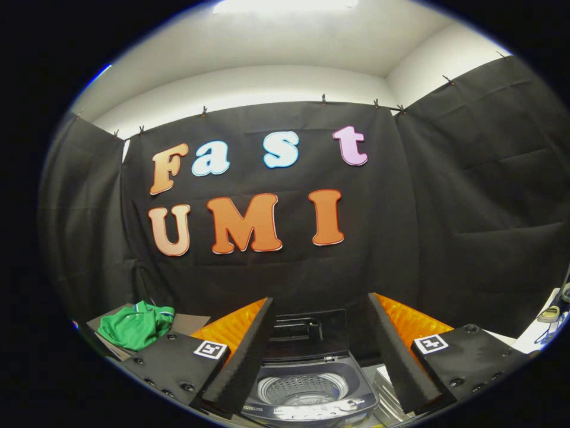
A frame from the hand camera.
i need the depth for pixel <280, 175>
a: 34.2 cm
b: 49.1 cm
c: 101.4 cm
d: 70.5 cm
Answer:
c
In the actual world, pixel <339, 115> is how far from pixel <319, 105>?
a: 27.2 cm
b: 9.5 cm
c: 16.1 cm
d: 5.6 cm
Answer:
c
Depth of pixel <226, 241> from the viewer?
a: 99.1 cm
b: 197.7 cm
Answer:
a
